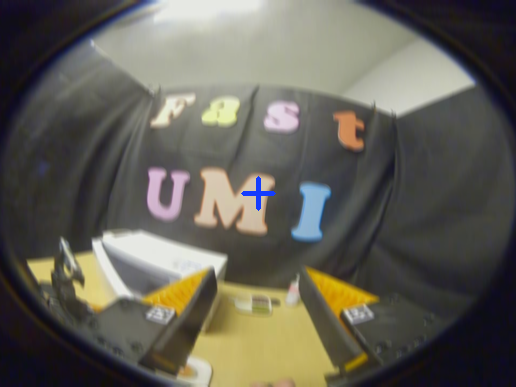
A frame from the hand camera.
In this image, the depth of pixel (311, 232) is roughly 78.7 cm.
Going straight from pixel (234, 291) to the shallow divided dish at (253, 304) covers 13.8 cm.
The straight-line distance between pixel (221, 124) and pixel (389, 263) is 116.8 cm.
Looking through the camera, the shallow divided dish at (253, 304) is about 59.6 cm away.
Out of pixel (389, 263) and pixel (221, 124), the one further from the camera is pixel (221, 124).
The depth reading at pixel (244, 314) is 51.8 cm.
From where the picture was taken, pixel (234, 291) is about 69.7 cm away.
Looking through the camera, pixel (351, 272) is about 76.1 cm away.
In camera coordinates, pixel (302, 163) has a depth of 79.7 cm.
